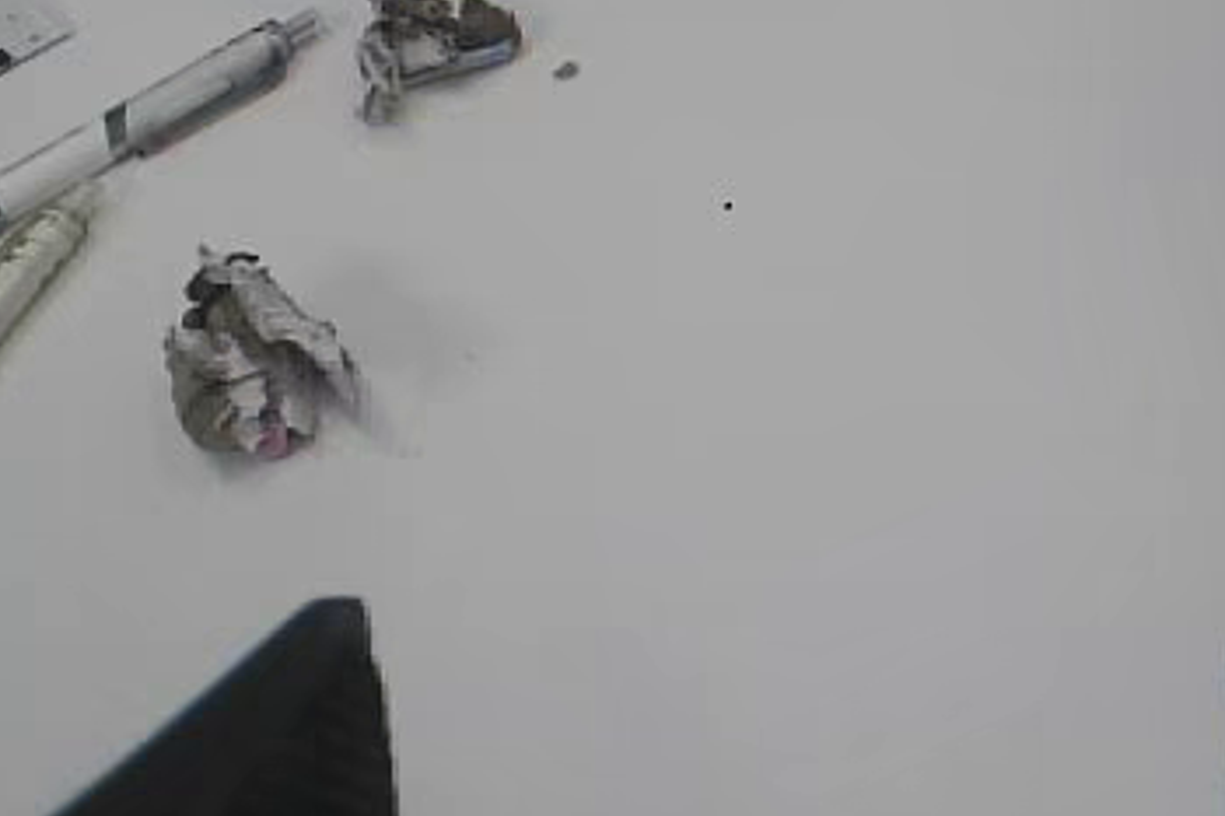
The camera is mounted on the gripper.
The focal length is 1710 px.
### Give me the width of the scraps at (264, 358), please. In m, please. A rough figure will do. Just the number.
0.04

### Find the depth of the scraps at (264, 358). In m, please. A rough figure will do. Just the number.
0.38

